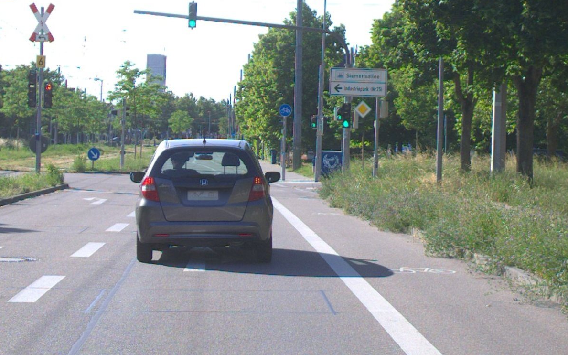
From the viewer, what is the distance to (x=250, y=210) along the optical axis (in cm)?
1899

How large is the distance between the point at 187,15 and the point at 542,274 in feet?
126

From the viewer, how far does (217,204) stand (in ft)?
62.3

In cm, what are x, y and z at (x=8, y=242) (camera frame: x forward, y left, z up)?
(2326, 393, -92)

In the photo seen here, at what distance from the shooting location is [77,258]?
2046 cm

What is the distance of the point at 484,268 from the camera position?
59.7ft

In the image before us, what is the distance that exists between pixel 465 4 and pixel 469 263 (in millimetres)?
14720

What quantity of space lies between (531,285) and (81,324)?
5858mm

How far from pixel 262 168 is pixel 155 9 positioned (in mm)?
34271

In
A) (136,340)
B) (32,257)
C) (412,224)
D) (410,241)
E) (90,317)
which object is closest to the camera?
(136,340)

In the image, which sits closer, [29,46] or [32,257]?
[32,257]

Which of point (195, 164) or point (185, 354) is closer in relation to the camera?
point (185, 354)

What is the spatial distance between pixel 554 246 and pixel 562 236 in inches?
110

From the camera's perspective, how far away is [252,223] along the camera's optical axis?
19.0 meters

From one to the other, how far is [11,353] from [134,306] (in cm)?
339

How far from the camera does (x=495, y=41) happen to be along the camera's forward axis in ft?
120

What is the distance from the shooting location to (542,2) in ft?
104

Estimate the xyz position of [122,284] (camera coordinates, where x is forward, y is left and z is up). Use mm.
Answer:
(16972, 1677, -1098)

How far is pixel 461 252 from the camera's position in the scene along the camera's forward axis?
21286 millimetres

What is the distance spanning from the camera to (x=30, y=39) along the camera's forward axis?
51.5 meters

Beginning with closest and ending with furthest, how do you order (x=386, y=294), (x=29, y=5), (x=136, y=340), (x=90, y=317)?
(x=136, y=340)
(x=90, y=317)
(x=386, y=294)
(x=29, y=5)

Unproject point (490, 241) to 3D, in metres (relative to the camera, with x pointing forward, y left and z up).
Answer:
(18.64, -2.34, -0.71)

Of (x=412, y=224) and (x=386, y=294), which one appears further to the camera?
(x=412, y=224)
